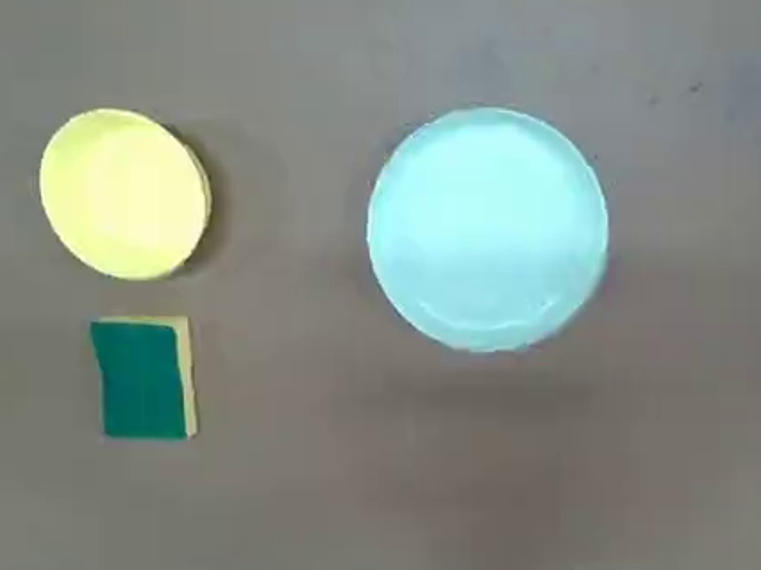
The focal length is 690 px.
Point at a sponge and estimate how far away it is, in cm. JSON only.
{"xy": [142, 352], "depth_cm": 57.7}
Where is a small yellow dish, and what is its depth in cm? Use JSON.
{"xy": [125, 195], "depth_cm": 53.7}
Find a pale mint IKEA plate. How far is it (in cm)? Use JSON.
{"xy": [488, 215], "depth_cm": 54.2}
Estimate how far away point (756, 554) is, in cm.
64.0
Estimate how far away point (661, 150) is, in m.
0.528
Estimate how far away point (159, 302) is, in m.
0.568
